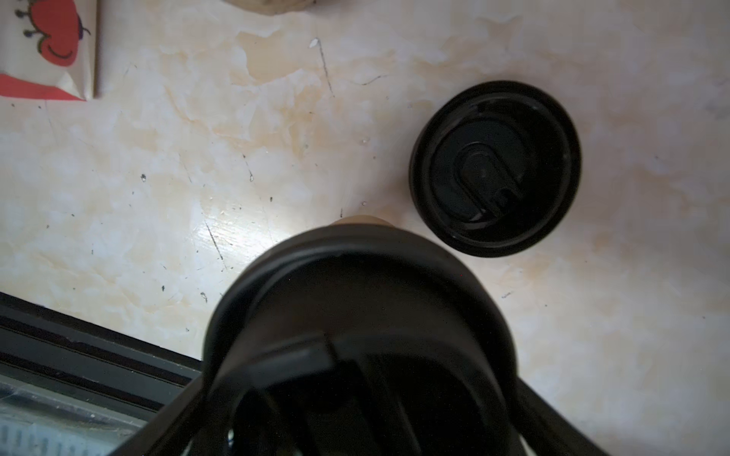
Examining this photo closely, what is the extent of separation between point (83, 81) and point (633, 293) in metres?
0.402

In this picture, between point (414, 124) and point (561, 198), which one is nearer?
point (561, 198)

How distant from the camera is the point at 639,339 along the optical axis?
199mm

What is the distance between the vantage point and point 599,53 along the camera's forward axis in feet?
0.534

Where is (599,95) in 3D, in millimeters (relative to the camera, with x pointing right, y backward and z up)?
(160, -167, 76)

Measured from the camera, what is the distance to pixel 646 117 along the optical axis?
0.170 meters

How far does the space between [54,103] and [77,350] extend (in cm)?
17.4

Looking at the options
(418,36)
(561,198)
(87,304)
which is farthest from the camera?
(87,304)

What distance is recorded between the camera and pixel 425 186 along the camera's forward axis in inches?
5.74

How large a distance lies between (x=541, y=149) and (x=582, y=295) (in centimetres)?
11.9

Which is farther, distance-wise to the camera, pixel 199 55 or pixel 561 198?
pixel 199 55

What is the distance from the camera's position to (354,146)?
17.4 cm

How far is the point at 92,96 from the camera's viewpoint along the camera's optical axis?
0.537 ft

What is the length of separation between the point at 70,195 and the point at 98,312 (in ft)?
0.281

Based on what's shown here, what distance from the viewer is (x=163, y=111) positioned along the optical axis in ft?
0.560

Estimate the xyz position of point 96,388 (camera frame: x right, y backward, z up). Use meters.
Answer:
(-0.213, -0.209, -0.130)

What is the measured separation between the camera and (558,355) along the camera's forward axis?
0.202 meters

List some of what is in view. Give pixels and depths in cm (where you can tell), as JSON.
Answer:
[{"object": "fitted lid", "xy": [356, 301]}, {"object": "loose lid", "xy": [495, 170], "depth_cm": 15.7}]
